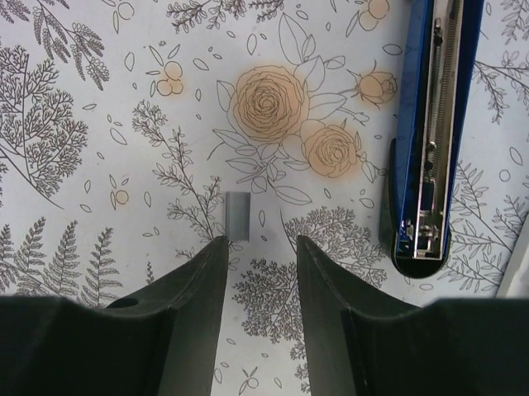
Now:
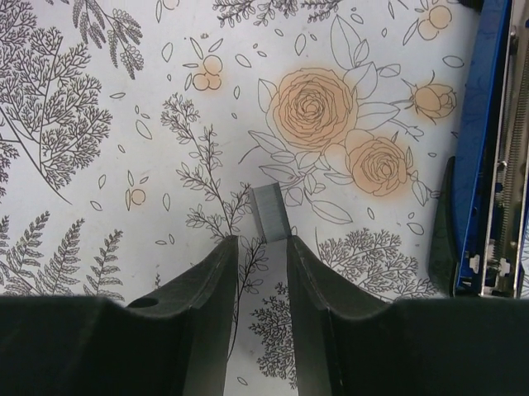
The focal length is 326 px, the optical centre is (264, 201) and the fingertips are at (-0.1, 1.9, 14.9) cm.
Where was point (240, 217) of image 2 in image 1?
[214, 206]
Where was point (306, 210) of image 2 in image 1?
[270, 196]
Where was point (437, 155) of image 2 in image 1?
[382, 137]
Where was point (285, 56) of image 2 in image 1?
[239, 57]
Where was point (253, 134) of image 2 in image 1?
[217, 132]
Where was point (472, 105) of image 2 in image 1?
[409, 90]
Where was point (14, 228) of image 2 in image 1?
[16, 234]
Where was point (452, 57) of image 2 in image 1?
[391, 45]
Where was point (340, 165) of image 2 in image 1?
[297, 153]
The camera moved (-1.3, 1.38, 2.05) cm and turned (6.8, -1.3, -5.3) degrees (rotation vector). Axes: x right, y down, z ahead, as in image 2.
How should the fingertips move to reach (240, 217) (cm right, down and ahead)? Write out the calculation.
In image 1: (214, 206)
Lens distortion: small
With the camera's turn undone = (214, 206) rotated by (-6.8, 1.3, 5.3) degrees = (219, 240)
Disparity in y = 240 - 217 = 23 px
Pixels from centre = 240 - 201 = 39 px
Depth = (focal length × move down - pixels from centre × move ahead) / disparity = (326 × 1.38 - 39 × 2.05) / 23 = (449.88 - 79.95) / 23 = 369.93 / 23 = 16.1 cm
Right of the camera = (x - centre x) × depth / focal length = (240 - 264) × 16.1 / 326 = -1.2 cm
Down from the camera = (y - centre y) × depth / focal length = (217 - 201) × 16.1 / 326 = 0.8 cm
Offset = (right, down, depth) - fingertips = (-1.2, 0.8, 16.1) - (-0.1, 1.9, 14.9) = (-1.1, -1.1, 1.2) cm
If I closed now, would that point be between the fingertips? no
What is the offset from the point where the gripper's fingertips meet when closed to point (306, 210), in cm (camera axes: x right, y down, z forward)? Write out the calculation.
In image 1: (270, 196)
Lens distortion: small
With the camera's turn undone = (270, 196) rotated by (-6.8, 1.3, 5.3) degrees = (276, 236)
Disparity in x = 276 - 306 = -30 px
Pixels from centre = 276 - 264 = 12 px
Depth = (focal length × move right - pixels from centre × move ahead) / disparity = (326 × (-1.3) - 12 × 2.05) / (-30) = (-423.8 - 24.6) / (-30) = -448.4 / (-30) = 14.9 cm
Right of the camera = (x - centre x) × depth / focal length = (306 - 264) × 14.9 / 326 = 1.9 cm
Down from the camera = (y - centre y) × depth / focal length = (210 - 201) × 14.9 / 326 = 0.4 cm
Offset = (right, down, depth) - fingertips = (1.9, 0.4, 14.9) - (-0.1, 1.9, 14.9) = (2.0, -1.5, 0.0) cm
If I closed now, would that point be between the fingertips? maybe
